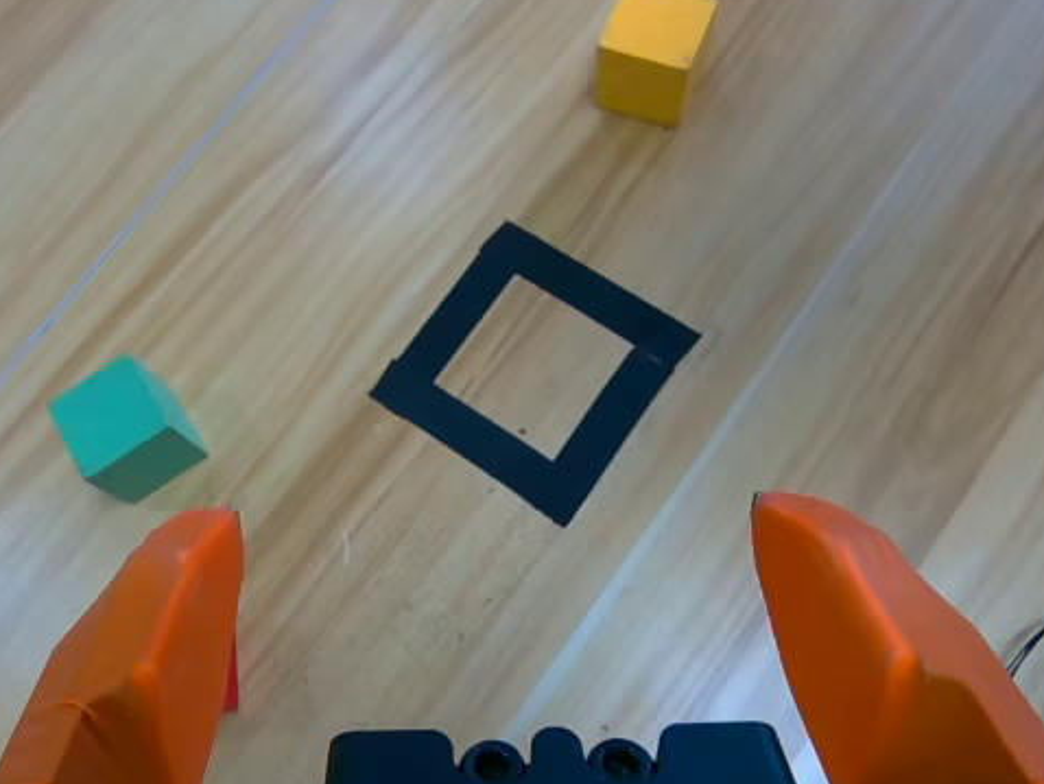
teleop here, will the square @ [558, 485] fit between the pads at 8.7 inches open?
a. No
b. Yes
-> b
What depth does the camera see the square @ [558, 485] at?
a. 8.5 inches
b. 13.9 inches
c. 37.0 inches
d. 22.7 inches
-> b
